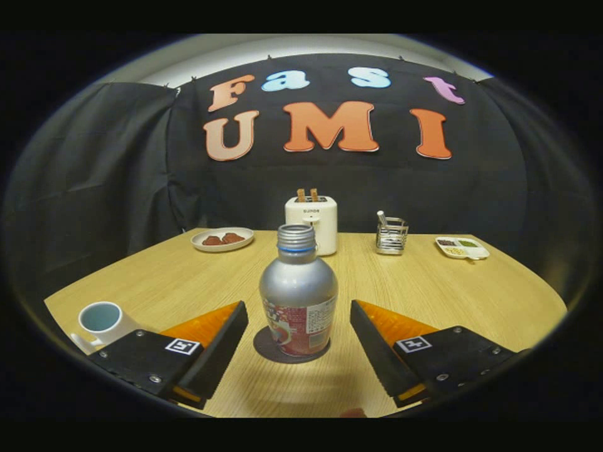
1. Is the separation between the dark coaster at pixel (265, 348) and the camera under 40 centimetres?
Yes.
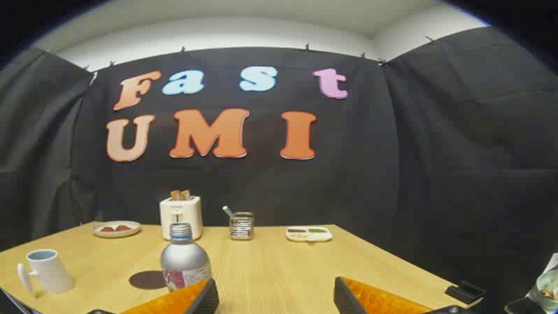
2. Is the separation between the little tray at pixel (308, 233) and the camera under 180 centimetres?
Yes.
